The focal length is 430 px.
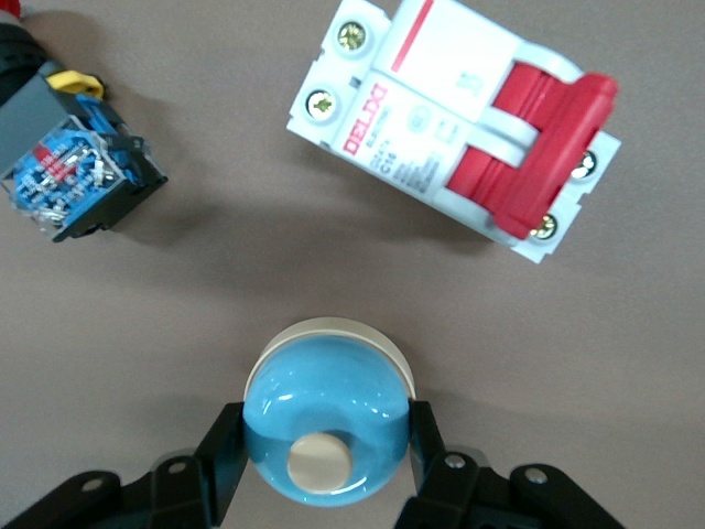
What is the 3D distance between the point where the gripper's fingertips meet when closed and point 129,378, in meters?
0.08

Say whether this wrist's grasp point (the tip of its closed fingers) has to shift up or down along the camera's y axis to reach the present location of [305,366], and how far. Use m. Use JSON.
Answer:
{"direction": "up", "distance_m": 0.028}

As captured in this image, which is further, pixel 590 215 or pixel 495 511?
pixel 590 215

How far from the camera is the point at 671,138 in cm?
14.1

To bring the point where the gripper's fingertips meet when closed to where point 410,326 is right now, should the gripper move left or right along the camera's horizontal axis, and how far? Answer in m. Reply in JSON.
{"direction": "right", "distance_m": 0.031}

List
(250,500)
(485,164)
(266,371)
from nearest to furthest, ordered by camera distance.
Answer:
(485,164) → (266,371) → (250,500)

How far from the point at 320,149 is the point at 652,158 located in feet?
0.37

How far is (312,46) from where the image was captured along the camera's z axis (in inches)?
5.62

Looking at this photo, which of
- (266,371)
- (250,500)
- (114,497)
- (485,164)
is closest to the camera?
(485,164)

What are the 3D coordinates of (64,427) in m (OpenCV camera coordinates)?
(-0.122, 0.067, 0.176)

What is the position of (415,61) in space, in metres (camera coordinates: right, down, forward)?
(0.012, -0.039, 0.082)

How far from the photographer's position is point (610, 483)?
16.5 centimetres

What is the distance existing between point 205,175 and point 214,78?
0.109ft

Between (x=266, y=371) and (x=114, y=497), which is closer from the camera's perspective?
(x=114, y=497)

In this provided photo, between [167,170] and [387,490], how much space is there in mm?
151

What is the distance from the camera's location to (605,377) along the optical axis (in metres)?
0.16

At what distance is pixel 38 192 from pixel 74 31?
0.201 feet

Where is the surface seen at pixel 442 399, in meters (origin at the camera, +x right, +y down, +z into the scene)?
(0.033, 0.051, 0.163)

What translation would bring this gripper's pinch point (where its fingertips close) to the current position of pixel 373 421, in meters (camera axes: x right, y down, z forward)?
(0.017, -0.012, -0.033)

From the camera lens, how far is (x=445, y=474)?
10.8 centimetres

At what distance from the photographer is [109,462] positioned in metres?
0.18

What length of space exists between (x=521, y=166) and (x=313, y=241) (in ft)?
0.29

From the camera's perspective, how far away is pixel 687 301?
15.0cm

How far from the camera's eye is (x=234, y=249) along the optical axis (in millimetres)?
157

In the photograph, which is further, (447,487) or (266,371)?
(266,371)

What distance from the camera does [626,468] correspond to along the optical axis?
0.16 metres

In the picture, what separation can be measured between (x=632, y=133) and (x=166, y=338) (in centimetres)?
18.3
